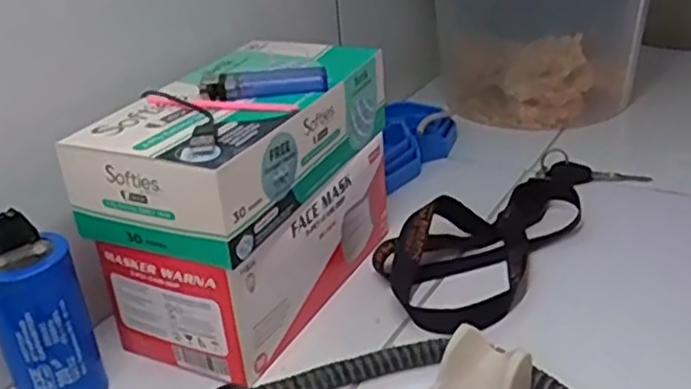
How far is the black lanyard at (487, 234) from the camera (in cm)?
54.2
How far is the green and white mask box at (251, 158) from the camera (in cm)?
47.2
